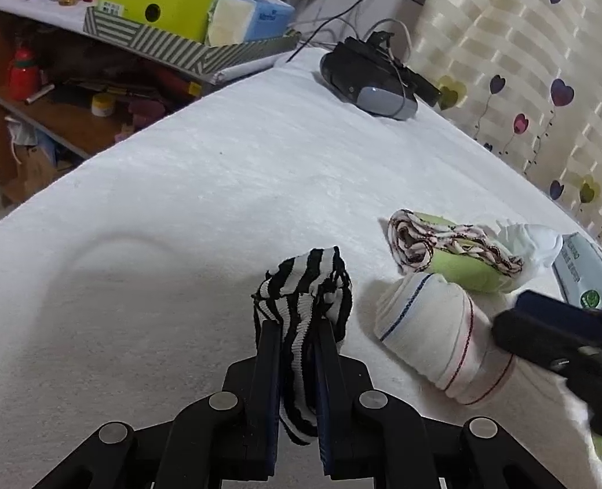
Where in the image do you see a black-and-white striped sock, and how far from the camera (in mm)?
[305,302], 115 mm

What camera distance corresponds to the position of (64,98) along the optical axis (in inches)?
26.52

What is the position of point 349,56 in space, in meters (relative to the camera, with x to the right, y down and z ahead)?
(0.063, -0.240, 0.409)

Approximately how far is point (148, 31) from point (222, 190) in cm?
28.7

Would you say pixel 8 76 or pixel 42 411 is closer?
pixel 42 411

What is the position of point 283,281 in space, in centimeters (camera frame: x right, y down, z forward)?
(-0.6, 1.3, 12.1)

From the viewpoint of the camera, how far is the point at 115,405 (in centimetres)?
11.2

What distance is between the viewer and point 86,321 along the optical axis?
5.10 inches

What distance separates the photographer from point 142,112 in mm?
714

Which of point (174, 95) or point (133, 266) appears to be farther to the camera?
point (174, 95)

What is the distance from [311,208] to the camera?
0.24m

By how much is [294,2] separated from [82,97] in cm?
54.3

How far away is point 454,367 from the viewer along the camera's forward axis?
0.494ft

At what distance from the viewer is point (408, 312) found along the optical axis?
16.5 cm

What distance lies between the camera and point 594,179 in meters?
0.68

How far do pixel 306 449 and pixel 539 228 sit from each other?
0.26 meters

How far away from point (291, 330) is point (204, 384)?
0.05m

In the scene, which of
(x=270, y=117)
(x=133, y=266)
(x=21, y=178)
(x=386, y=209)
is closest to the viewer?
(x=133, y=266)
